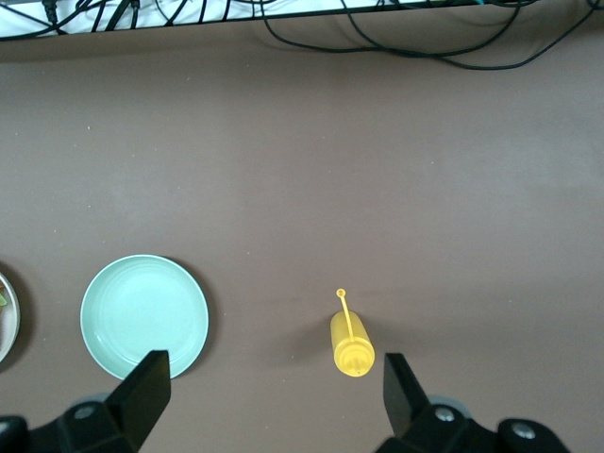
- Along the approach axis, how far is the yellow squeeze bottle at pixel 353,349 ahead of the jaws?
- The yellow squeeze bottle at pixel 353,349: 9.6in.
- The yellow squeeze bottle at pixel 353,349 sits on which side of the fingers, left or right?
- Easy: right.
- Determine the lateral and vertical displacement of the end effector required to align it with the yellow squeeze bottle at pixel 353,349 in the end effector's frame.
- It's 2.7in right and 4.3in down.
